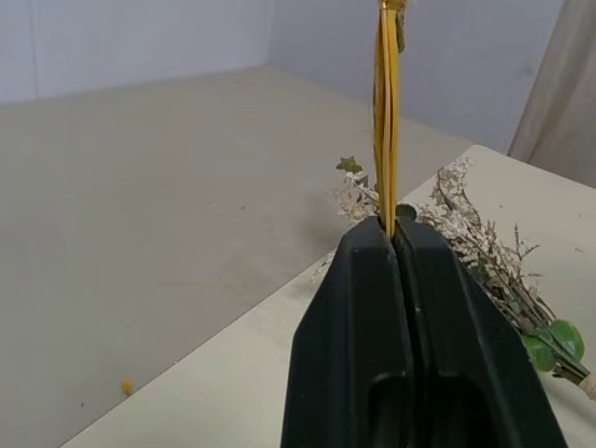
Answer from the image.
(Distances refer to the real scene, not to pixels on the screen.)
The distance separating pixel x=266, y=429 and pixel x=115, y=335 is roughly 4.3 inches.
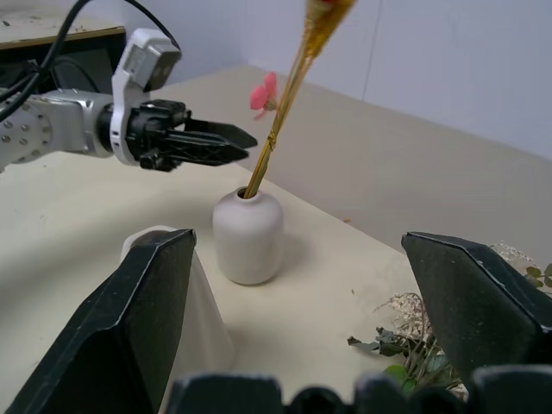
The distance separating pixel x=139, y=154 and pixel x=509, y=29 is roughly 24.6 inches.
